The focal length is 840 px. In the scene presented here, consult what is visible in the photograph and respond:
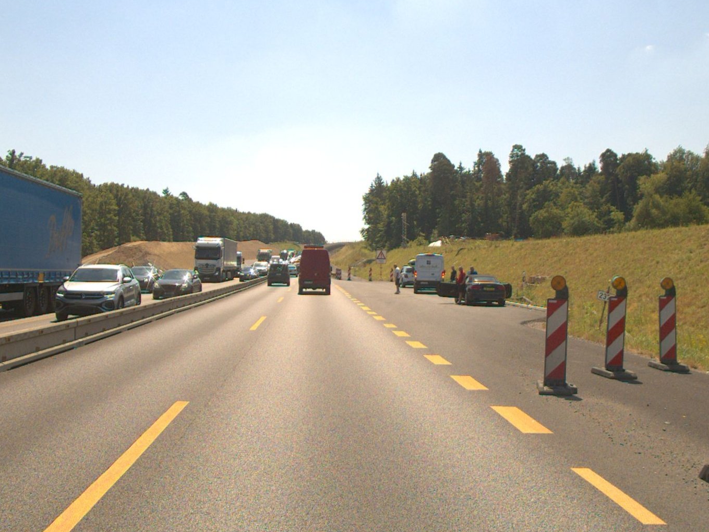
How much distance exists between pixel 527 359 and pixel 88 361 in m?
7.60

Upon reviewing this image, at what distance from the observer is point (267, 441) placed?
7573 millimetres

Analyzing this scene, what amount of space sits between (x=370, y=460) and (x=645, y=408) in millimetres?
4411

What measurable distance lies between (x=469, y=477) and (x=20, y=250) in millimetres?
20619

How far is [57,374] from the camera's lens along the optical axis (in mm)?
12034

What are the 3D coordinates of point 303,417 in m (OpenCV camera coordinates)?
(-0.53, 1.50, 8.74)

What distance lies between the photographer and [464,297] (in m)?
40.3

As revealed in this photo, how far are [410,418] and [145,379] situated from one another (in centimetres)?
447

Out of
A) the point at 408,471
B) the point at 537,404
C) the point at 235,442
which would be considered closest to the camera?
the point at 408,471

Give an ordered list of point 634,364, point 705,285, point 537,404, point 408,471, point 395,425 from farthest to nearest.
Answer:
point 705,285 → point 634,364 → point 537,404 → point 395,425 → point 408,471

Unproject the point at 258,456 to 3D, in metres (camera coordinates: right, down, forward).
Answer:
(-0.80, 1.51, 7.01)

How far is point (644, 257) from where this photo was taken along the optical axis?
114ft

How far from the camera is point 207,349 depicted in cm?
1621

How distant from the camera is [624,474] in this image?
6.56 meters

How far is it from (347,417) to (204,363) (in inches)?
217

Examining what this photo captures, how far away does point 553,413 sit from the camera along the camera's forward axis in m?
9.28

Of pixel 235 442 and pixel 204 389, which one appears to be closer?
pixel 235 442

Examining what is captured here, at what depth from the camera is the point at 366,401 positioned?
9957 millimetres

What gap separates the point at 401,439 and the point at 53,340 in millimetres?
9023

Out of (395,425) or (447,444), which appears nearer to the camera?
(447,444)

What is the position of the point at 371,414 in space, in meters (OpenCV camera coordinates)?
(0.19, 1.55, 9.20)

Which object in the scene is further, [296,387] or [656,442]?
[296,387]

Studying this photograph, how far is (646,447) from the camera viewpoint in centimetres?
761
